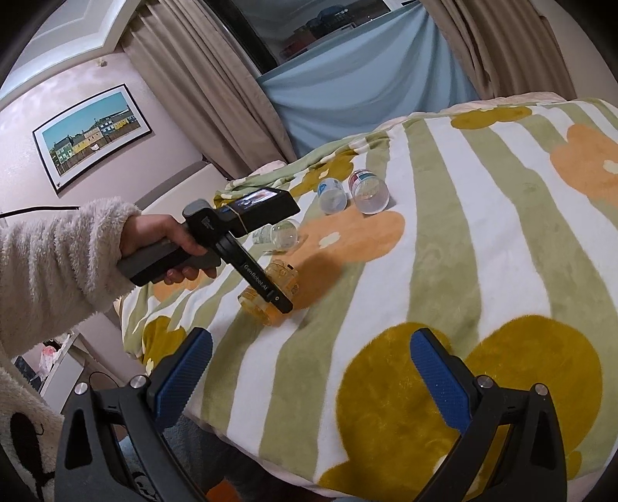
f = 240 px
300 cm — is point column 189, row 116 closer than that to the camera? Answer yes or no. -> Yes
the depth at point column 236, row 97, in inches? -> The camera is 36.4 in from point column 236, row 97.
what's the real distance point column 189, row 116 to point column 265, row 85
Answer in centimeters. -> Around 47.5 cm, point to point.
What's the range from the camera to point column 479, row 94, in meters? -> About 0.589 m.
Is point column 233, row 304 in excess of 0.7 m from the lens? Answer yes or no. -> No
